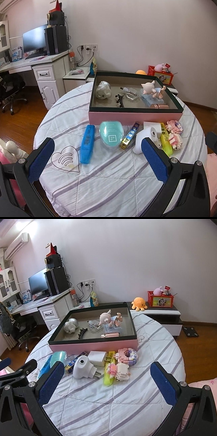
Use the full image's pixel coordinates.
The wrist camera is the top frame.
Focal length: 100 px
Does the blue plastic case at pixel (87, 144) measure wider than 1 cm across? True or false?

True.

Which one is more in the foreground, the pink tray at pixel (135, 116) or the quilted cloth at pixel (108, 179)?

That's the quilted cloth.

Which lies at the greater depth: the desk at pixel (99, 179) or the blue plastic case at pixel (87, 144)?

The farther one is the blue plastic case.

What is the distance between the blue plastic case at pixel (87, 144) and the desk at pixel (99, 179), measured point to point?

It's about 82 mm.

